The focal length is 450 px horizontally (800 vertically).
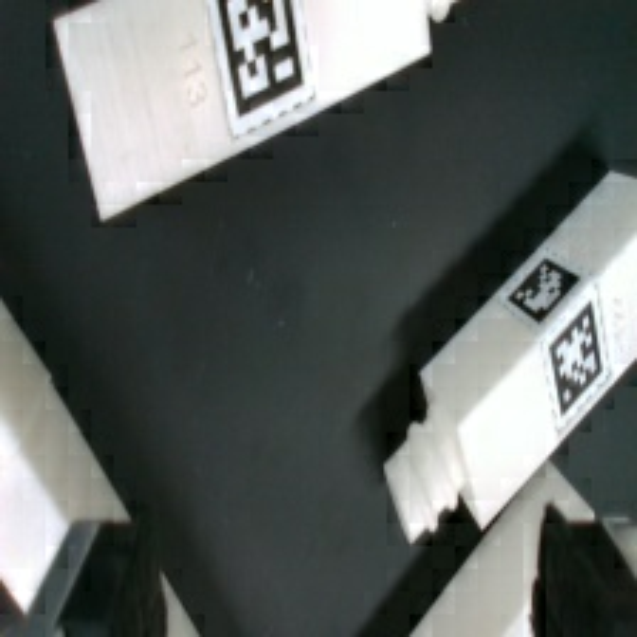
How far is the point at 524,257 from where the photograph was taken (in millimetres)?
198

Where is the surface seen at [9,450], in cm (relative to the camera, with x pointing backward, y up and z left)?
(-13.0, -2.2, 9.0)

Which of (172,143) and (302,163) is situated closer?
(172,143)

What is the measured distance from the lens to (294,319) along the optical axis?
176 millimetres

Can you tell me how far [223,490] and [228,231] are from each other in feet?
0.195

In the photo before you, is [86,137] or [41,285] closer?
[86,137]

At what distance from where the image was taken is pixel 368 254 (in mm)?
179

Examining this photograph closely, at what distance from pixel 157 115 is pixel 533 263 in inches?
6.12

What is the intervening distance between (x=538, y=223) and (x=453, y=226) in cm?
4.1

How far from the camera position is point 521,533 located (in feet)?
0.686

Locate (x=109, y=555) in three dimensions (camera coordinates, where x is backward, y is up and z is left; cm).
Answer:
(-7.3, -2.2, 3.5)

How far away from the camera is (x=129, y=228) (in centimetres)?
15.5

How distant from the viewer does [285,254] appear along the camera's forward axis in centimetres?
17.1

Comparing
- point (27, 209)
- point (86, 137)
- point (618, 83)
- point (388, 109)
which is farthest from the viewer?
point (618, 83)

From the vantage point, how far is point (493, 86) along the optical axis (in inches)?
7.10

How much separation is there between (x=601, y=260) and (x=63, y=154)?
0.197m

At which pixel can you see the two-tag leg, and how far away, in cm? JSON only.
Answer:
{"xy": [527, 371], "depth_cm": 17.3}

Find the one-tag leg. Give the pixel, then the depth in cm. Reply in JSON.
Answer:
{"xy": [228, 100], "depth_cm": 13.0}

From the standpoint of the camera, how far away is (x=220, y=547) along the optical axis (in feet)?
0.603
